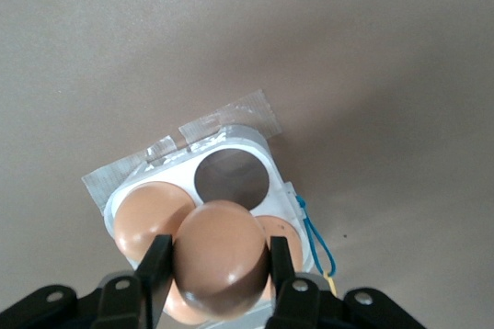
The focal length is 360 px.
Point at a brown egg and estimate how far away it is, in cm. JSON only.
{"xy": [220, 244], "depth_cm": 14.2}
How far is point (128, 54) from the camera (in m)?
0.208
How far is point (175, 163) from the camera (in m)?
0.196
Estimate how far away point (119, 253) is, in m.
0.246
